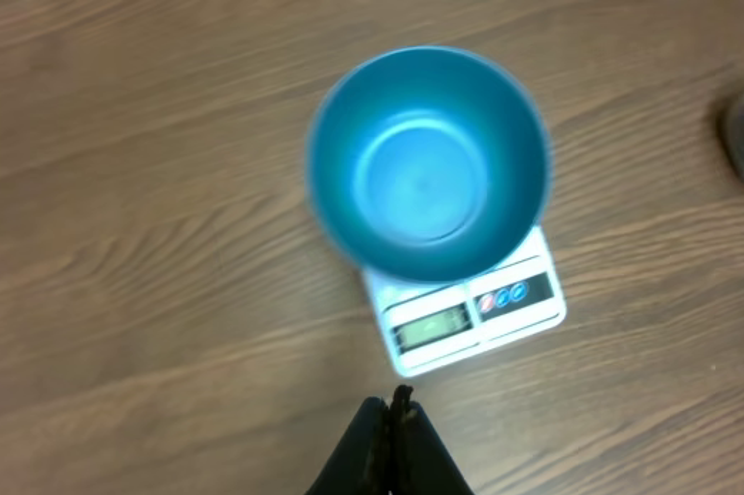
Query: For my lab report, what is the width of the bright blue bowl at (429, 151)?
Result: 0.17 m
